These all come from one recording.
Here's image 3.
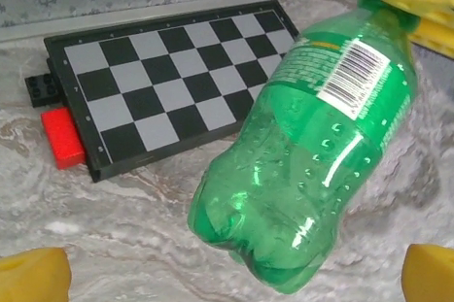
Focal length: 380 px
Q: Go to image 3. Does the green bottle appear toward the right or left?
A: right
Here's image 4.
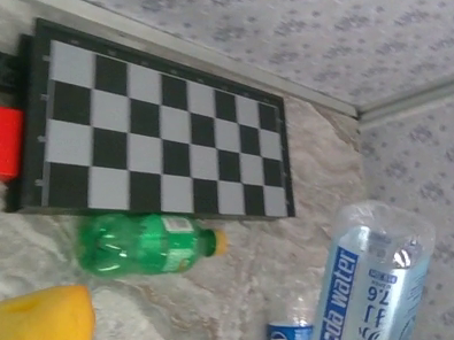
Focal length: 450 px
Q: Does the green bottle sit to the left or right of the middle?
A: left
